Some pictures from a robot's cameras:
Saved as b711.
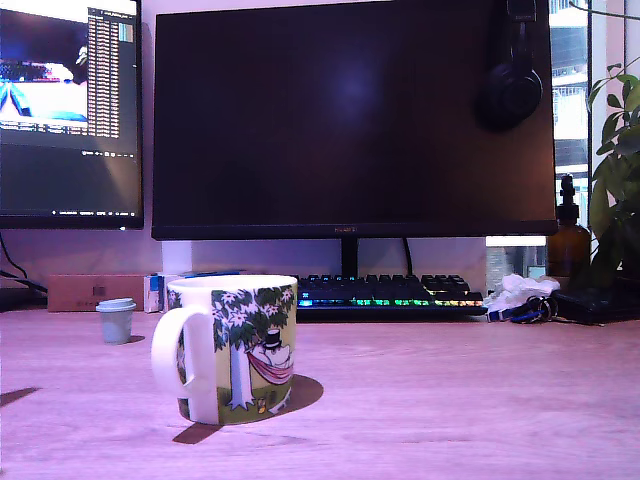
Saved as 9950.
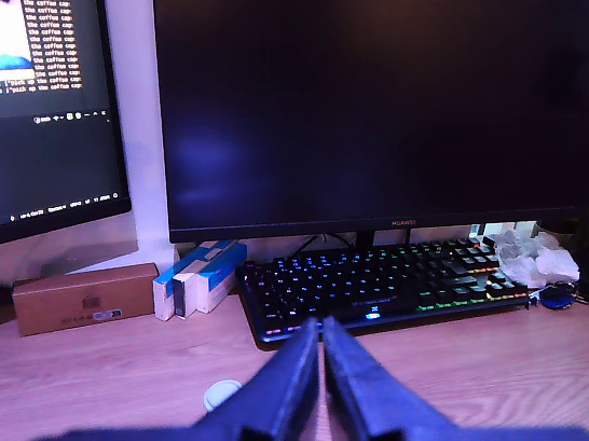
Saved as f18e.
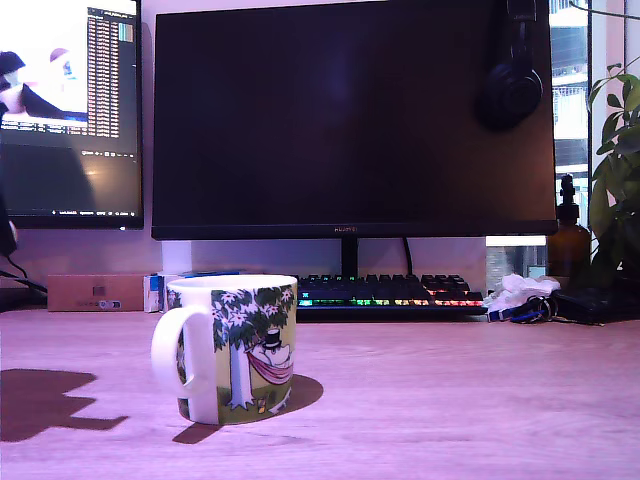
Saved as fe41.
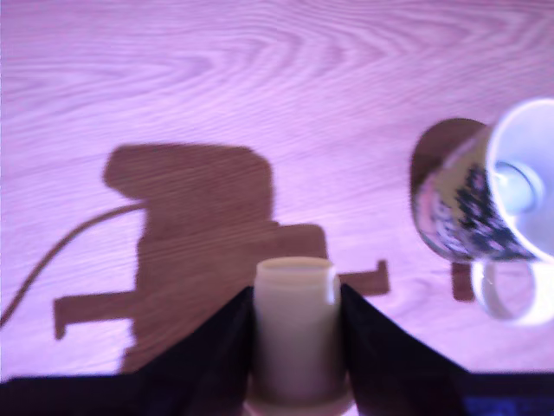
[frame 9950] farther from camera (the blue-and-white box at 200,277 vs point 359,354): The blue-and-white box at 200,277
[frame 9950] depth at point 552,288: 638 millimeters
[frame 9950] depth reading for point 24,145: 466 millimeters
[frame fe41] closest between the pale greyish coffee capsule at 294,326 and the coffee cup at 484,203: The pale greyish coffee capsule
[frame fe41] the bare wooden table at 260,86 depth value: 248 millimeters
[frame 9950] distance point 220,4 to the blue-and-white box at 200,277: 289 millimeters
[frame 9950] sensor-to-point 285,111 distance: 490 millimeters
